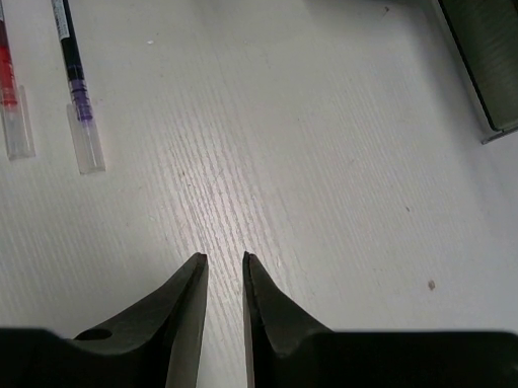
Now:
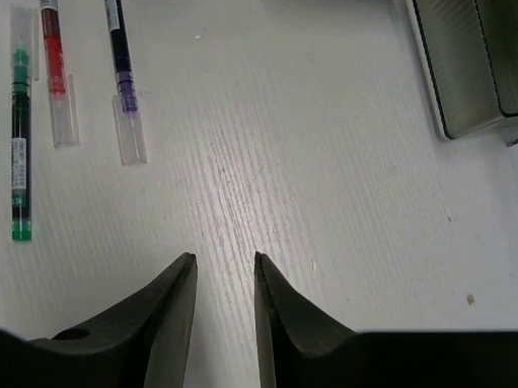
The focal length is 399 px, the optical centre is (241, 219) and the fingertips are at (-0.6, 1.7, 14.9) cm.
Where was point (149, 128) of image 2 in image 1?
[105, 135]
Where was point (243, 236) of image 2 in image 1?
[207, 238]
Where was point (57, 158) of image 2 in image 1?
[12, 171]
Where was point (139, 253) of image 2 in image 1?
[103, 262]
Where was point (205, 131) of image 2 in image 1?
[163, 135]
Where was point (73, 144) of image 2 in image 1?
[28, 155]
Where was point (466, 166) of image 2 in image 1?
[422, 157]
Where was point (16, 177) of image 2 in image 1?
out of view
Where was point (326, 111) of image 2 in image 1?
[283, 110]
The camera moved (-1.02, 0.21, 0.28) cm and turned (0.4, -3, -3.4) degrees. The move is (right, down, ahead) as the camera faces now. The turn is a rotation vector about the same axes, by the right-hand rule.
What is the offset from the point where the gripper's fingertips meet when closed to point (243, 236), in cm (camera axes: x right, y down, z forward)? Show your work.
Match in image 1: (207, 238)
Lens distortion: small
Without the rotation = (207, 238) rotated by (-0.4, 3, 3.4) degrees = (227, 239)
Shift in x = 227 − 243 = -16 px
Pixels from centre = 227 − 241 = -14 px
Depth = (focal length × move right − pixels from centre × move ahead) / shift = (399 × (-1.02) − (-14) × 0.28) / (-16) = (-406.98 − (-3.92)) / (-16) = -403.06 / (-16) = 25.2 cm
Right of the camera = (x − centre x) × depth / focal length = (243 − 241) × 25.2 / 399 = 0.1 cm
Down from the camera = (y − centre y) × depth / focal length = (236 − 219) × 25.2 / 399 = 1.1 cm
From the fingertips = (right, down, depth) − fingertips = (0.1, 1.1, 25.2) − (-0.6, 1.7, 14.9) = (0.7, -0.6, 10.3) cm
Between the fingers? no
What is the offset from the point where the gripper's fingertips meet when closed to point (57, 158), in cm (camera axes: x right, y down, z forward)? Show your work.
Match in image 1: (12, 171)
Lens distortion: small
Without the rotation = (12, 171) rotated by (-0.4, 3, 3.4) degrees = (42, 163)
Shift in x = 42 − 57 = -15 px
Pixels from centre = 42 − 241 = -199 px
Depth = (focal length × move right − pixels from centre × move ahead) / shift = (399 × (-1.02) − (-199) × 0.28) / (-15) = (-406.98 − (-55.72)) / (-15) = -351.26 / (-15) = 23.4 cm
Right of the camera = (x − centre x) × depth / focal length = (57 − 241) × 23.4 / 399 = -10.8 cm
Down from the camera = (y − centre y) × depth / focal length = (158 − 219) × 23.4 / 399 = -3.6 cm
From the fingertips = (right, down, depth) − fingertips = (-10.8, -3.6, 23.4) − (-0.6, 1.7, 14.9) = (-10.2, -5.3, 8.5) cm
Between the fingers? no
